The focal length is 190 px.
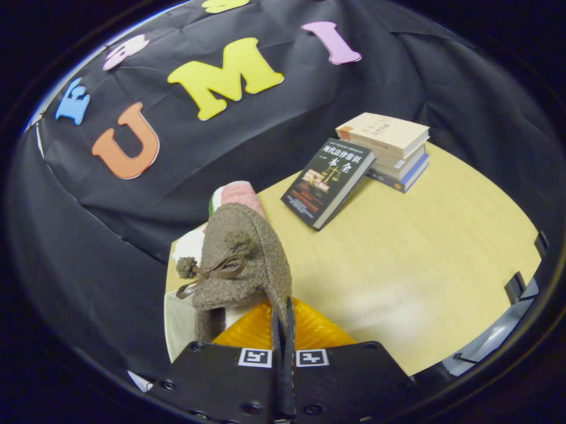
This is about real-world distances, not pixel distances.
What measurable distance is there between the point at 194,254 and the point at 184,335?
27.1 centimetres

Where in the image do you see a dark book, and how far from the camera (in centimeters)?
[328,181], 49.0 centimeters

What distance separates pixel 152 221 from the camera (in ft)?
2.56

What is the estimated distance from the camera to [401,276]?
1.015ft

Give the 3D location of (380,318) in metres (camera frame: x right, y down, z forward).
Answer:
(0.184, 0.235, 0.270)

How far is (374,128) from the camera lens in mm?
490

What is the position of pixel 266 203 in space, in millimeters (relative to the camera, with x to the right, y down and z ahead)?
(-57, -35, 669)

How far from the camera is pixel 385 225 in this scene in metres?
0.41

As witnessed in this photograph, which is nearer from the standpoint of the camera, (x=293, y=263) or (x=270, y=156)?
(x=293, y=263)

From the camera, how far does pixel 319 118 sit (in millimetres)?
665

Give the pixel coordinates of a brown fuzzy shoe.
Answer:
(244, 258)

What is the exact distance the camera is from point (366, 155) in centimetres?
42.9

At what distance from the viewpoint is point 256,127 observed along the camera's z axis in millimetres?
645

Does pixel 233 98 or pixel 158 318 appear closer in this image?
pixel 233 98

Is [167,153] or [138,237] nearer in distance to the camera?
[167,153]

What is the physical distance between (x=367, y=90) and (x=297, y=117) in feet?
1.21

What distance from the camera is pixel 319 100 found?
0.61 metres

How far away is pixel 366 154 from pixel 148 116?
78.4cm

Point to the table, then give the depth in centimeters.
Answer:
[409,271], 30.8 centimeters

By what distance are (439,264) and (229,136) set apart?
78.4 cm
